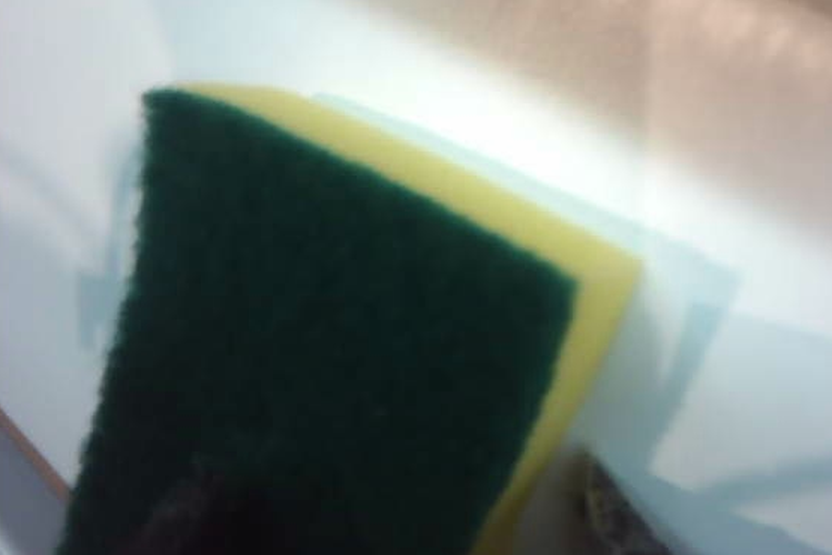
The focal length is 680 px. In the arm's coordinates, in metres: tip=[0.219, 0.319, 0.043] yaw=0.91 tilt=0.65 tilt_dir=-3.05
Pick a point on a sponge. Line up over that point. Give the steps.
Sponge: pixel (363, 338)
Spot straight below the gripper: (409, 474)
Gap right in the picture ≈ -0.005 m
Gap up in the picture ≈ 0.021 m
Picture right, in the arm's axes = (cos(yaw), sin(yaw)) = (cos(0.91), sin(0.91)) = (0.614, 0.790)
Picture up, in the arm's axes = (-sin(yaw), cos(yaw)) = (-0.790, 0.614)
Move = gap right × picture right + gap up × picture up = -0.005 × (0.614, 0.790) + 0.021 × (-0.790, 0.614) = (-0.020, 0.009) m
New position = tip + move = (0.219, 0.319) + (-0.020, 0.009) = (0.199, 0.328) m
Length of the move = √((-0.020)² + 0.009²) = 0.022 m
Lined up before the move (within 0.02 m)? 0.022 ≥ 0.02, so no
